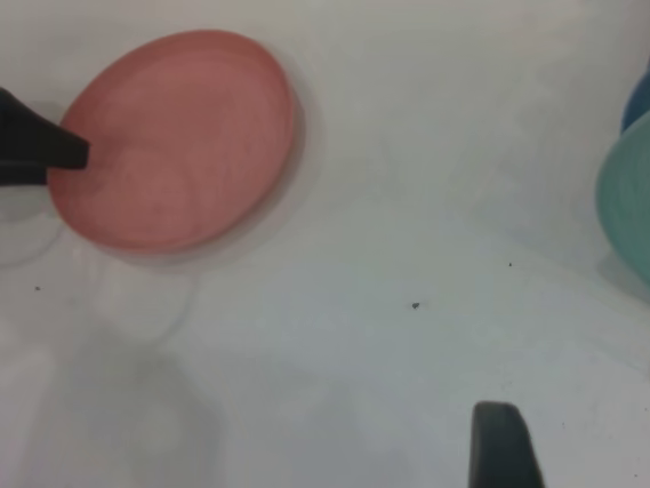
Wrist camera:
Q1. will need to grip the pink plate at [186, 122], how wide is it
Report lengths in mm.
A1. 203 mm

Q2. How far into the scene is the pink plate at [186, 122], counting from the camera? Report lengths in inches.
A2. 22.4 in

